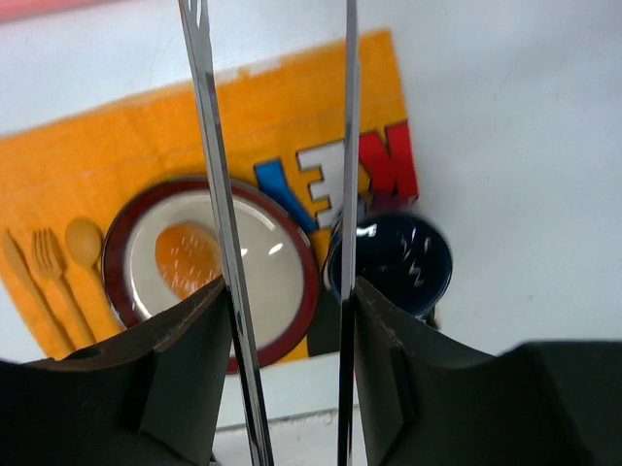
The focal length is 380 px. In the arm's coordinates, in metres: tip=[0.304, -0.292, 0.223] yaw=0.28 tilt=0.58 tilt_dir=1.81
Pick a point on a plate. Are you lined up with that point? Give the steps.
Plate: pixel (281, 291)
Going straight down, the gripper lands at: (296, 191)
Gap right in the picture ~ -0.015 m
Gap up in the picture ~ -0.097 m
Picture right, in the arm's axes = (cos(yaw), sin(yaw)) = (cos(0.28), sin(0.28)) = (0.961, 0.276)
Picture up, in the arm's axes = (-sin(yaw), cos(yaw)) = (-0.276, 0.961)
Move = gap right * picture right + gap up * picture up = -0.015 * (0.961, 0.276) + (-0.097) * (-0.276, 0.961) = (0.012, -0.097) m
Goal = tip + move = (0.304, -0.292) + (0.012, -0.097) = (0.316, -0.389) m
Length of the move = sqrt(0.012**2 + (-0.097)**2) = 0.098 m
Lined up (within 0.02 m)? 0.098 >= 0.02, so no
